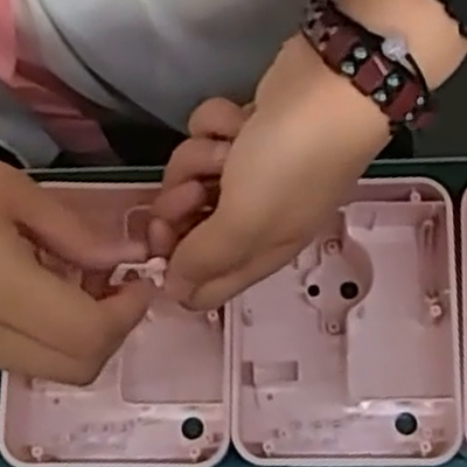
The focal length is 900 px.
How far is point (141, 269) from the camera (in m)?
0.325
